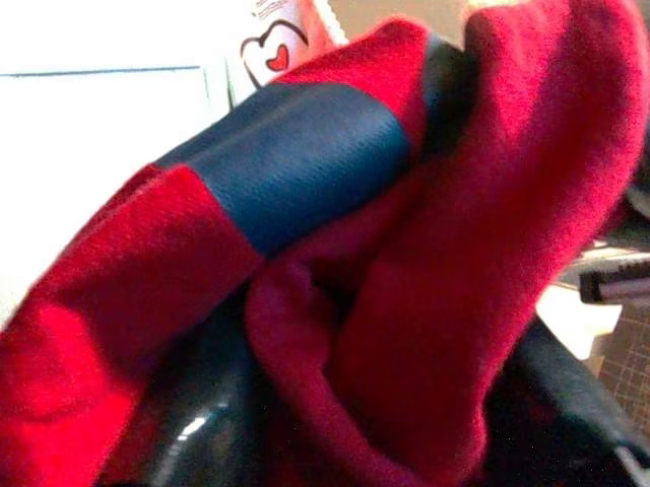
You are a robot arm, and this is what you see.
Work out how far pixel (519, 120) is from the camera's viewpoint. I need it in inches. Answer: 2.1 in.
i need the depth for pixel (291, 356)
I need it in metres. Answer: 0.061 m.
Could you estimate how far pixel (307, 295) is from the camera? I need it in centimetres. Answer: 6.5 cm.
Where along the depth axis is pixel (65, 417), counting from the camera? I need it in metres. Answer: 0.062 m.
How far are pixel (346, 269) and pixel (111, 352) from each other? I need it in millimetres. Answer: 37 mm.
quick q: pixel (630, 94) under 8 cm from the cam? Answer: Yes.
